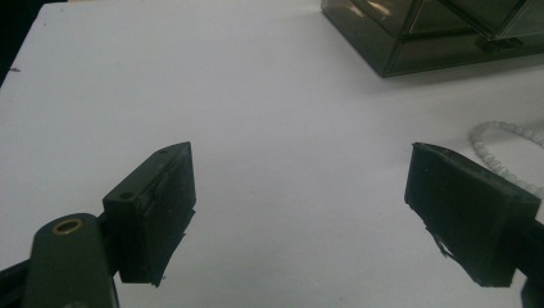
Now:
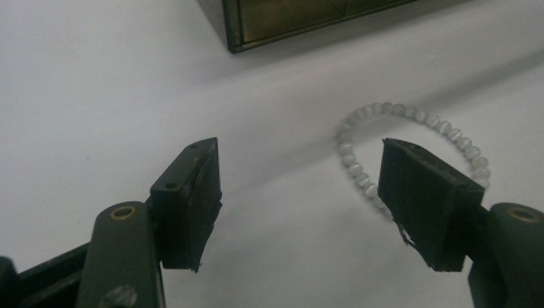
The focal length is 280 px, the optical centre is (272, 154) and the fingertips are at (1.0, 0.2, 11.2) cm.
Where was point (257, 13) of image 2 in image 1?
[411, 51]
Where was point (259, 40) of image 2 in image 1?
[404, 70]
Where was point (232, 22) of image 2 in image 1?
[395, 55]
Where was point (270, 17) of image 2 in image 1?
[418, 55]
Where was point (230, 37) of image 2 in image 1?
[388, 66]
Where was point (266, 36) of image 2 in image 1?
[409, 68]
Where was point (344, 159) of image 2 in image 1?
[480, 154]
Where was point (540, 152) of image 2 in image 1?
out of view
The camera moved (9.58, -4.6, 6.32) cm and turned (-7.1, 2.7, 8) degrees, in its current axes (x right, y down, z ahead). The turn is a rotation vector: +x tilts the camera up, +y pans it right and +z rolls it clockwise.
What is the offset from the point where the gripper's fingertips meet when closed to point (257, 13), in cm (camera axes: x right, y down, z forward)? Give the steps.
Same point in image 1: (411, 51)
Lens distortion: small
With the camera's turn undone = (411, 51) rotated by (7.1, -2.7, -8) degrees = (384, -6)
Disparity in x = 384 - 257 = 127 px
Pixels from centre = 384 - 272 = 112 px
Depth = (focal length * move right - pixels from centre * move ahead) / disparity = (280 * 9.58 - 112 * 6.32) / 127 = (2682.4 - 707.84) / 127 = 1974.56 / 127 = 15.5 cm
Right of the camera = (x - centre x) * depth / focal length = (257 - 272) * 15.5 / 280 = -0.8 cm
Down from the camera = (y - centre y) * depth / focal length = (13 - 154) * 15.5 / 280 = -7.8 cm
From the fingertips = (right, down, depth) - fingertips = (-0.8, -7.8, 15.5) - (1.0, 0.2, 11.2) = (-1.8, -8.0, 4.3) cm
Between the fingers? no
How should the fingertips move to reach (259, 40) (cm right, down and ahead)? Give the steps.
Same point in image 1: (404, 70)
Lens distortion: small
With the camera's turn undone = (404, 70) rotated by (7.1, -2.7, -8) degrees = (379, 15)
Disparity in x = 379 - 259 = 120 px
Pixels from centre = 379 - 272 = 107 px
Depth = (focal length * move right - pixels from centre * move ahead) / disparity = (280 * 9.58 - 107 * 6.32) / 120 = (2682.4 - 676.24) / 120 = 2006.16 / 120 = 16.7 cm
Right of the camera = (x - centre x) * depth / focal length = (259 - 272) * 16.7 / 280 = -0.8 cm
Down from the camera = (y - centre y) * depth / focal length = (40 - 154) * 16.7 / 280 = -6.8 cm
From the fingertips = (right, down, depth) - fingertips = (-0.8, -6.8, 16.7) - (1.0, 0.2, 11.2) = (-1.8, -7.0, 5.5) cm
Between the fingers? no
